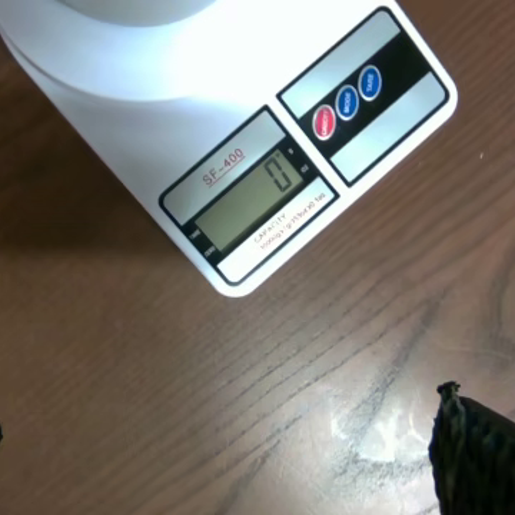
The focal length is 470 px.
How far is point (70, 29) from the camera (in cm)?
18.9
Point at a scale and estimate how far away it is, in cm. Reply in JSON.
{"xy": [251, 105], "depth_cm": 21.3}
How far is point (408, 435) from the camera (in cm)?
23.8
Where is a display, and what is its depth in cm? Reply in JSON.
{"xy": [266, 186], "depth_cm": 21.7}
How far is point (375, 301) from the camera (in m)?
0.24
